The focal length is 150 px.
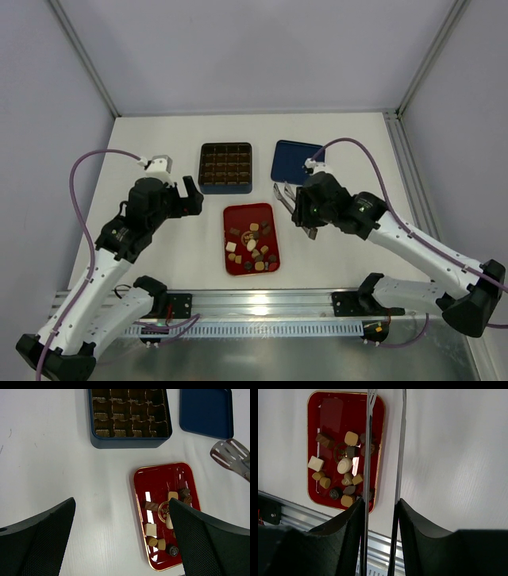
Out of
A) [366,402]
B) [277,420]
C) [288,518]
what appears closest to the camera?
[366,402]

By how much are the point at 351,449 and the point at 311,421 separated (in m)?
0.109

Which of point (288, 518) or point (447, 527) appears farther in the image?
point (288, 518)

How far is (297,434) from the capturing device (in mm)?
351

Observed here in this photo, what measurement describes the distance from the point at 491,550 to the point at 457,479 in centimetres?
27.5

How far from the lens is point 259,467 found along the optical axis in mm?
405

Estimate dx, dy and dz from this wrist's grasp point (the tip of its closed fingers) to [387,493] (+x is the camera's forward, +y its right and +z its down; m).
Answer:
(0.174, 0.010, 0.005)

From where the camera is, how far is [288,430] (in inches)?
13.99

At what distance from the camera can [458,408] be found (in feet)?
0.837

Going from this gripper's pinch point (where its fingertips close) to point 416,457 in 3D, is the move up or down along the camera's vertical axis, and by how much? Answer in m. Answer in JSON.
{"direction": "up", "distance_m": 0.066}

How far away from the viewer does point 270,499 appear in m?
0.416

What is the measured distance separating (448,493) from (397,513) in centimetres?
19.3

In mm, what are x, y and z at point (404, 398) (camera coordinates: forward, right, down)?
(273, 37, -152)

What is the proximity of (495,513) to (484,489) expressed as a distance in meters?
0.050

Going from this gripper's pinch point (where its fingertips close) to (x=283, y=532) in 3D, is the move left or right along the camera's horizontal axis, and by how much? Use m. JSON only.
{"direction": "left", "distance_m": 0.019}

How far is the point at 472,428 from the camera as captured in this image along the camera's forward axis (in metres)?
0.256

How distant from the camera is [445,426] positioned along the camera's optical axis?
0.873 ft

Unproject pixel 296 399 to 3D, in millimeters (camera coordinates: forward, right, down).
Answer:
(333, -192, -183)

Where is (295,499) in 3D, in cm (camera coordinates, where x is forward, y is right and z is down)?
(39.5, -22.8, 4.4)

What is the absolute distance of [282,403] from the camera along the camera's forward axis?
1.128ft

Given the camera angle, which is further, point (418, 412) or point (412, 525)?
point (418, 412)

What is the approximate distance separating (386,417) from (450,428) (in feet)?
0.387

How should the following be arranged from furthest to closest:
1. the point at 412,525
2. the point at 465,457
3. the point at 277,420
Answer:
the point at 277,420 → the point at 465,457 → the point at 412,525

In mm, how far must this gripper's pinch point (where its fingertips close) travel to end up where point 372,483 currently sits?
175

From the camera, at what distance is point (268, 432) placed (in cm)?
37.2

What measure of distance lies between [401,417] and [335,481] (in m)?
0.196

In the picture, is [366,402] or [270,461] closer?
[366,402]
